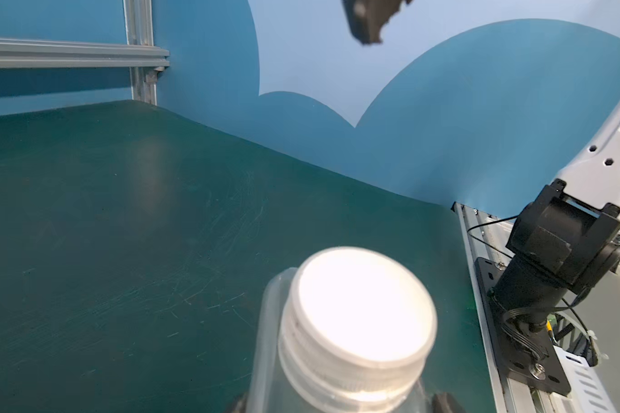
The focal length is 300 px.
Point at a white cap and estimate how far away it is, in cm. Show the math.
Position in the image: (360, 319)
Endpoints: (285, 305), (424, 363)
Span in pixels = √((424 − 285)² + (363 − 305)²) = 151 px
Actual span ≈ 3.4 cm
Distance from the camera = focal length × actual span ÷ span in pixels = 300 × 3.4 ÷ 151 = 6.8 cm
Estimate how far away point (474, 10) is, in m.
0.459
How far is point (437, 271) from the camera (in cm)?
39.1
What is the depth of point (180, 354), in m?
0.218
